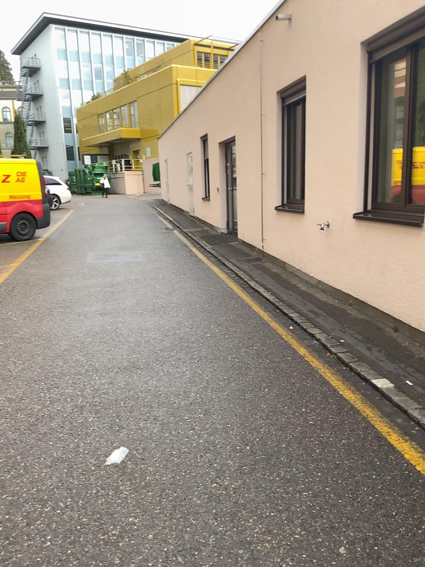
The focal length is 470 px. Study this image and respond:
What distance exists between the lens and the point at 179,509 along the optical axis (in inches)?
87.2

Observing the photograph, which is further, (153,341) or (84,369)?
(153,341)

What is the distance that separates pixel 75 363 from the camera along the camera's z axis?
3.86 meters

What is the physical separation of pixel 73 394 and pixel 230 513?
1.61m

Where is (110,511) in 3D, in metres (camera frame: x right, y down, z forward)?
(-0.47, 1.09, 2.20)

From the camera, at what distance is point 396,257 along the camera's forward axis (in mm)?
4395

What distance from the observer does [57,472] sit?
2.50 meters

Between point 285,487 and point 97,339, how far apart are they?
2.49m

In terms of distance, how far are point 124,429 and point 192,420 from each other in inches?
17.0

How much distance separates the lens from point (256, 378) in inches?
142

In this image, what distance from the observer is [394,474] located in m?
2.48

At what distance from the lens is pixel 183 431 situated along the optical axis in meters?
2.87

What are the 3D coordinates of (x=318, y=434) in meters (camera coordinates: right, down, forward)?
(0.65, 0.95, 2.86)

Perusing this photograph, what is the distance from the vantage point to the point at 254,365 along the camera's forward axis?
12.7ft

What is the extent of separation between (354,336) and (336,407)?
4.37 ft

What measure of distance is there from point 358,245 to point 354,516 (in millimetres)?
3174

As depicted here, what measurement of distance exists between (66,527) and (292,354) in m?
2.43

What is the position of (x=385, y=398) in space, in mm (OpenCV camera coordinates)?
(1200, 839, 3250)

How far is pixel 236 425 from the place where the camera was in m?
2.95
